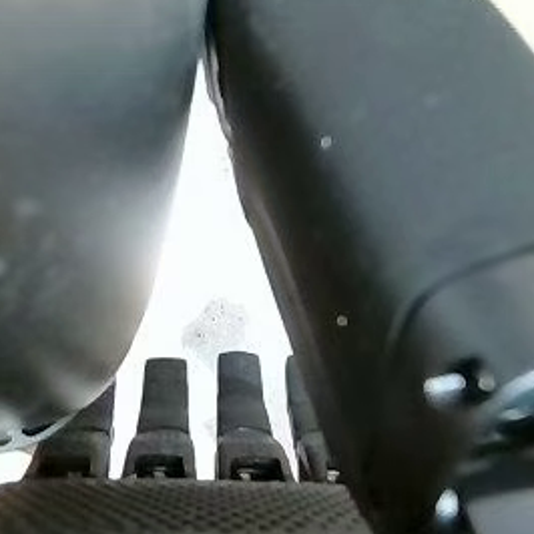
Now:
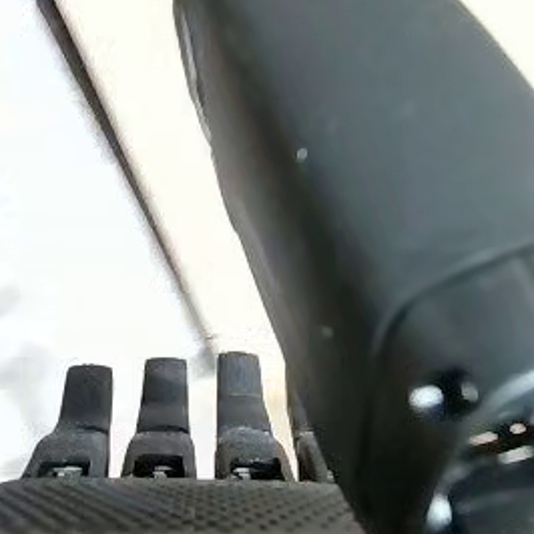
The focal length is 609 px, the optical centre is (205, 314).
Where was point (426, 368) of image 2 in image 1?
on the gripper
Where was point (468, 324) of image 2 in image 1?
on the gripper
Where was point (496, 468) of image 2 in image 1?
on the gripper
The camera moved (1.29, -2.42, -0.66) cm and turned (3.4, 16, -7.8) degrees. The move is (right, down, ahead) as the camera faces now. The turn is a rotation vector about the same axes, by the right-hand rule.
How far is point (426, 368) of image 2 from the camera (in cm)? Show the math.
In image 1: it moves with the camera, so can't triangulate
Estimated depth ≈ 5.0 cm
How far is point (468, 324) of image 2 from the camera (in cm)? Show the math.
In image 1: it moves with the camera, so can't triangulate
Estimated depth ≈ 5.0 cm
